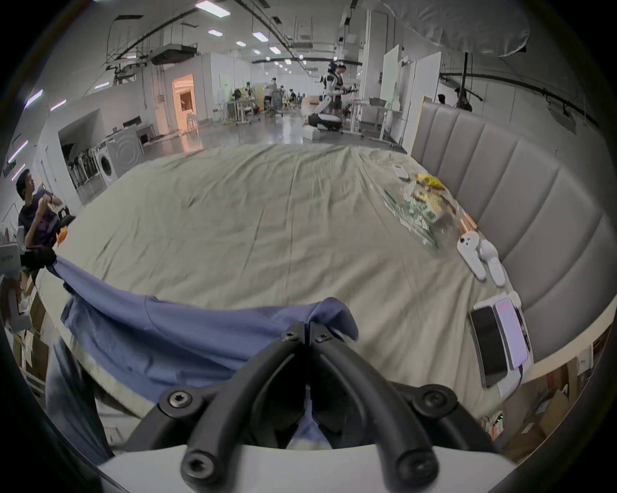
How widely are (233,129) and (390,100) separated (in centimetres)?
369.0

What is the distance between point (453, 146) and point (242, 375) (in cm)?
86.3

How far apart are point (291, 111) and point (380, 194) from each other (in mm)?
6549

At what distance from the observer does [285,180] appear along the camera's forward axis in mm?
547

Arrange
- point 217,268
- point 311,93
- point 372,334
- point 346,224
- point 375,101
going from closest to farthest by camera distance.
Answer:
1. point 372,334
2. point 217,268
3. point 346,224
4. point 375,101
5. point 311,93

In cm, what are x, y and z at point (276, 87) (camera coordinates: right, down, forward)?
(-109.7, -536.9, 453.9)

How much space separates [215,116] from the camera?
473.0cm

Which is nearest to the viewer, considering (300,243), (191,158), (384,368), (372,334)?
(384,368)

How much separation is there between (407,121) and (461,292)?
3381 mm

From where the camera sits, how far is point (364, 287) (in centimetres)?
29.5

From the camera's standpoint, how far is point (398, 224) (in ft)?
1.371

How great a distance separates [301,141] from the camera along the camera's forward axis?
105.91 inches

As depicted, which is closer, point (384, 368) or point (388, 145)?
point (384, 368)

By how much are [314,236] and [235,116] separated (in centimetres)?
639.0

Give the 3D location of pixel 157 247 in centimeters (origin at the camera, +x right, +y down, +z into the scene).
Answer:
(-35.5, 0.3, 33.2)

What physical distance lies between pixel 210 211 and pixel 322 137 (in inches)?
123.57

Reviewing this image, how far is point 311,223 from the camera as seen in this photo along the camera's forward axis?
40.4 centimetres

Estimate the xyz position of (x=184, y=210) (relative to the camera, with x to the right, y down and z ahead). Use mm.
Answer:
(-350, -102, 431)

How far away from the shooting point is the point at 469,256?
0.327 m

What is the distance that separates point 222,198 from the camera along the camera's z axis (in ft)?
1.548

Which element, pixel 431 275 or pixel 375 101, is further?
pixel 375 101

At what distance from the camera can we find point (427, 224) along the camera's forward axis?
39.4 centimetres
